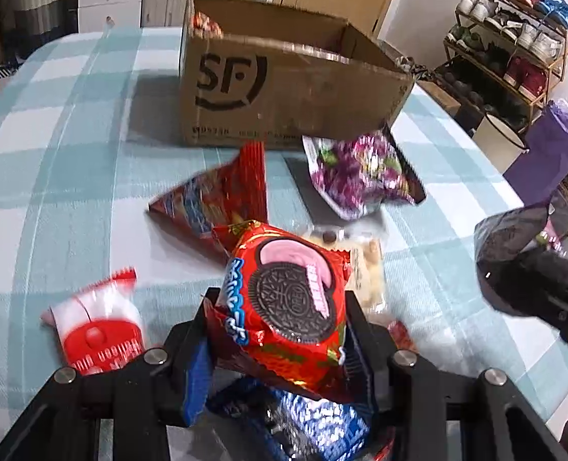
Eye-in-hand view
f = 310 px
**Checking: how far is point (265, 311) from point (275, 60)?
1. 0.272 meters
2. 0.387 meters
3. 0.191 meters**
3

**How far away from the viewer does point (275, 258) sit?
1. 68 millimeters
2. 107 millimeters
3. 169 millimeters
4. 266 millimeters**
2

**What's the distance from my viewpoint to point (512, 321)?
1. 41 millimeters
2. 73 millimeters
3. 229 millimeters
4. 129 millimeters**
3

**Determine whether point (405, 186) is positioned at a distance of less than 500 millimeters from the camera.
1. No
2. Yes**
2

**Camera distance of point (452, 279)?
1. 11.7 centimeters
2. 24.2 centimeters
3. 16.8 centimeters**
2

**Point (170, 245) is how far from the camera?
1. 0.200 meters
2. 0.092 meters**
1

